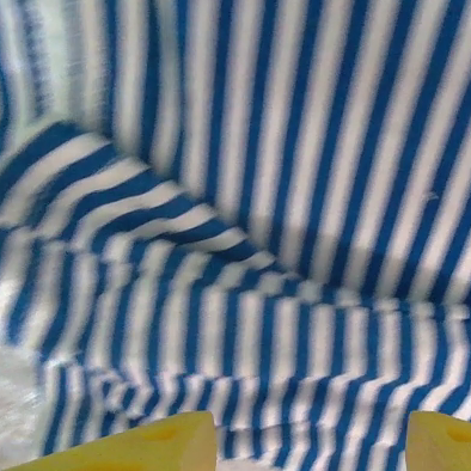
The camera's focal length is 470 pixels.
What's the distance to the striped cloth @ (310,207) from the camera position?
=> 12.5 centimetres
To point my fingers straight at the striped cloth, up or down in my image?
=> up
